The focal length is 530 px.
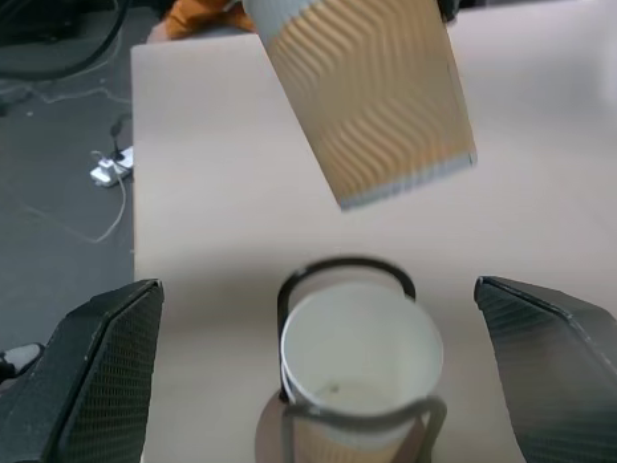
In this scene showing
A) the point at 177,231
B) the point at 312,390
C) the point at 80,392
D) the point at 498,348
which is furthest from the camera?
the point at 177,231

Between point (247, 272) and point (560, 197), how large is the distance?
28.4cm

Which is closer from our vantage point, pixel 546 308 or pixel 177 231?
pixel 546 308

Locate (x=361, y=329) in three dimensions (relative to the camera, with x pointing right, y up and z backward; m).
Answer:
(0.026, -0.048, -0.258)

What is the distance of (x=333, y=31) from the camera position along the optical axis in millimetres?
180

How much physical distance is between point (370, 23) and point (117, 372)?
0.15m

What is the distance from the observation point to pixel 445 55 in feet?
0.63

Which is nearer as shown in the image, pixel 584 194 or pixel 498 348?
pixel 498 348

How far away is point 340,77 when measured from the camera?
0.614 feet

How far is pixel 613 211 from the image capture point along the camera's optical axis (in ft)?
1.53

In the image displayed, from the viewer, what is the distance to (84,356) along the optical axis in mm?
68

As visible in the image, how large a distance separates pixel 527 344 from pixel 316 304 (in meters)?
0.18

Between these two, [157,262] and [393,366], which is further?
[157,262]

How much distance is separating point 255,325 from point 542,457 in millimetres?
302

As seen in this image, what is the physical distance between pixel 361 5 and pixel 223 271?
272 millimetres

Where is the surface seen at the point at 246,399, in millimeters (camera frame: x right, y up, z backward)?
(-40, -108, -333)

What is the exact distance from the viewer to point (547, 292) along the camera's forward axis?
0.291 ft

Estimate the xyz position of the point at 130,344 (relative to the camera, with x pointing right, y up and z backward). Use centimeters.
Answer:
(-2.8, -1.8, -8.0)

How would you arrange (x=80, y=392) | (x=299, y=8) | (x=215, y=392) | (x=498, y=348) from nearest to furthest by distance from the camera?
(x=80, y=392) → (x=498, y=348) → (x=299, y=8) → (x=215, y=392)

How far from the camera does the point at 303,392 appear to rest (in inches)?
9.03

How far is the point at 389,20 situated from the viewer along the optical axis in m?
0.18

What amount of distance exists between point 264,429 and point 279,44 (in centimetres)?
22.8

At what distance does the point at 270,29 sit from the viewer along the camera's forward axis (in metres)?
0.19
